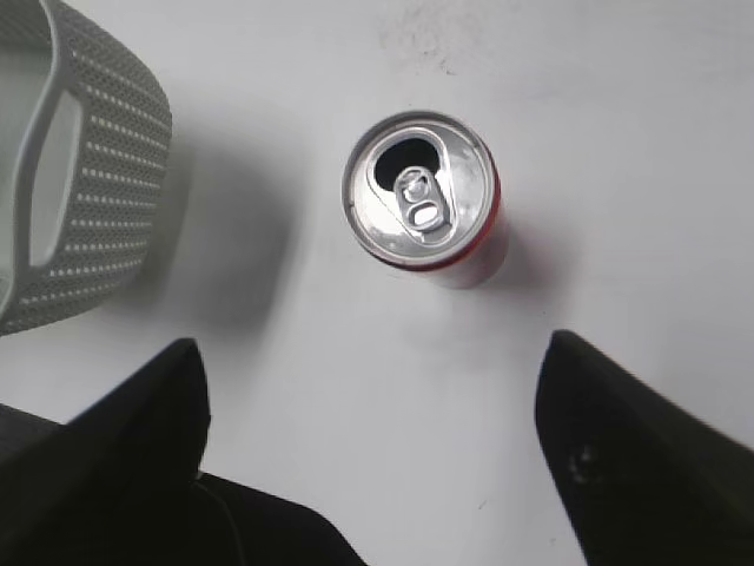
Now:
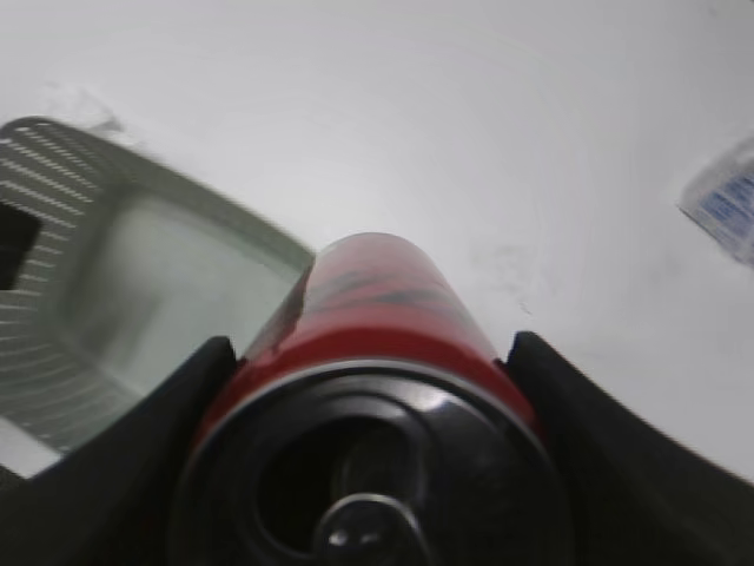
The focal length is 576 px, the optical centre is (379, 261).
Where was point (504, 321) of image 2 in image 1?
[354, 79]
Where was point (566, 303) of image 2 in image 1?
[417, 31]
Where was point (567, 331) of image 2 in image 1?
[427, 62]
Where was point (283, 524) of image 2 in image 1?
moved
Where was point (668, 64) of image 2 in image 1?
out of view
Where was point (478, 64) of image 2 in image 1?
out of view
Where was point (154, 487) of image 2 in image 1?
on the gripper
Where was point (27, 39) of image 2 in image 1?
out of view
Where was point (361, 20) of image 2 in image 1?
out of view
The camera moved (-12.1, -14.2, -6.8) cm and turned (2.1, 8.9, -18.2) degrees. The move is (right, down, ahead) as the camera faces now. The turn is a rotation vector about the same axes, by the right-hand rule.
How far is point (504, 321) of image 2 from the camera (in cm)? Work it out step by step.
In image 1: (354, 79)
Lens distortion: small
With the camera's turn undone = (354, 79) rotated by (-2.1, -8.9, 18.2) degrees = (321, 87)
Parallax in y = 87 − 321 = -234 px
Pixels from centre = 87 − 261 = -174 px
Depth = (focal length × move down − pixels from centre × move ahead) / parallax = (576 × (-14.2) − (-174) × (-6.8)) / (-234) = (-8179.2 − 1183.2) / (-234) = -9362.4 / (-234) = 40.0 cm
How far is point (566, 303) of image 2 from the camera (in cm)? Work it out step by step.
In image 1: (417, 31)
Lens distortion: small
With the camera's turn undone = (417, 31) rotated by (-2.1, -8.9, 18.2) degrees = (394, 65)
Parallax in y = 65 − 303 = -238 px
Pixels from centre = 65 − 261 = -196 px
Depth = (focal length × move down − pixels from centre × move ahead) / parallax = (576 × (-14.2) − (-196) × (-6.8)) / (-238) = (-8179.2 − 1332.8) / (-238) = -9512 / (-238) = 40.0 cm
